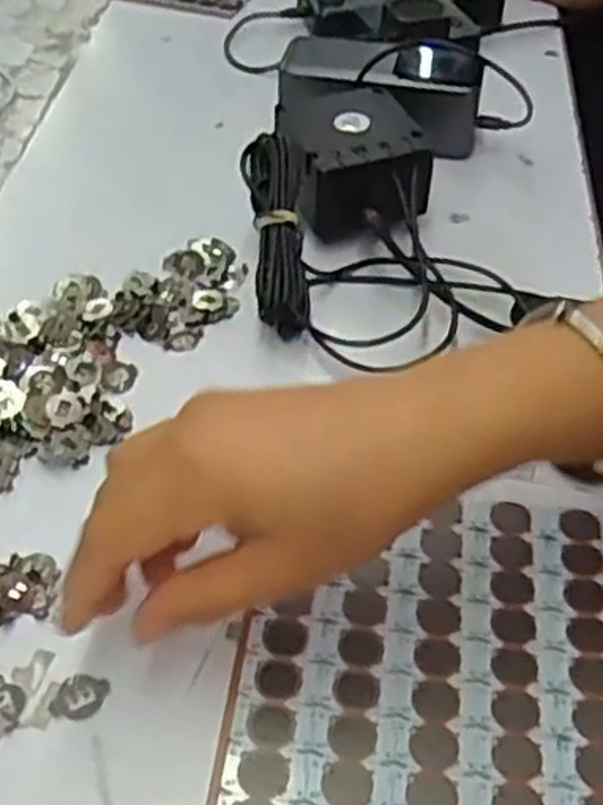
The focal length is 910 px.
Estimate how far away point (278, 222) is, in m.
0.471
